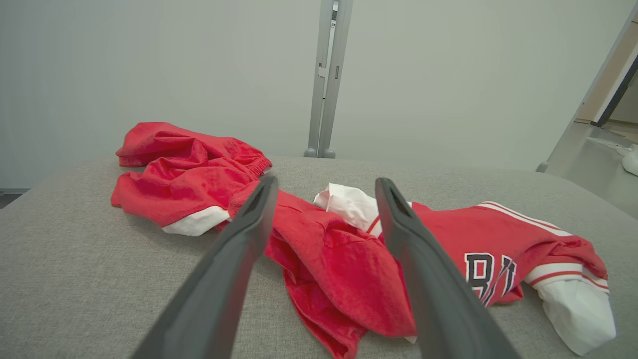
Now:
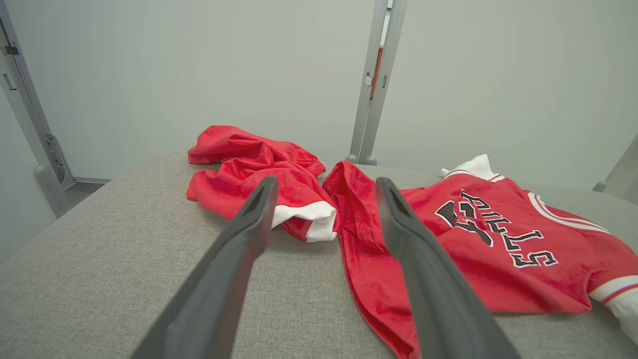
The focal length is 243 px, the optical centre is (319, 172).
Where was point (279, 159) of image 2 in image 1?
[214, 156]
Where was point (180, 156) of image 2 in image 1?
[109, 158]
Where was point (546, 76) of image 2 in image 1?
[489, 65]
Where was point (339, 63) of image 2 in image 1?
[290, 54]
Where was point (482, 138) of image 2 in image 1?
[434, 126]
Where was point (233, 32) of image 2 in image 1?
[172, 21]
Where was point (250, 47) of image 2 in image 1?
[193, 36]
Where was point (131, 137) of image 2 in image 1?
[65, 140]
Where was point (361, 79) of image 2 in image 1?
[313, 70]
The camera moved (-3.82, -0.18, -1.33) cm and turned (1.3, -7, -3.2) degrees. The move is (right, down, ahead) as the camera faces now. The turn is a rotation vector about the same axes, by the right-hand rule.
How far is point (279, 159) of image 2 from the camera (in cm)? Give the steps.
Same point in image 1: (214, 156)
Lens distortion: small
Without the rotation = (214, 156) rotated by (-1.3, 7, 3.2) degrees = (249, 157)
Disparity in x = 249 - 279 = -30 px
Pixels from centre = 249 - 319 = -70 px
Depth = (focal length * move right - pixels from centre * move ahead) / disparity = (243 * (-3.82) - (-70) * (-1.33)) / (-30) = (-928.26 - 93.1) / (-30) = -1021.36 / (-30) = 34.0 cm
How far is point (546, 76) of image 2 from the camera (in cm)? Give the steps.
Same point in image 1: (489, 65)
Lens distortion: too large to triangulate
Estimated depth: about 70.5 cm
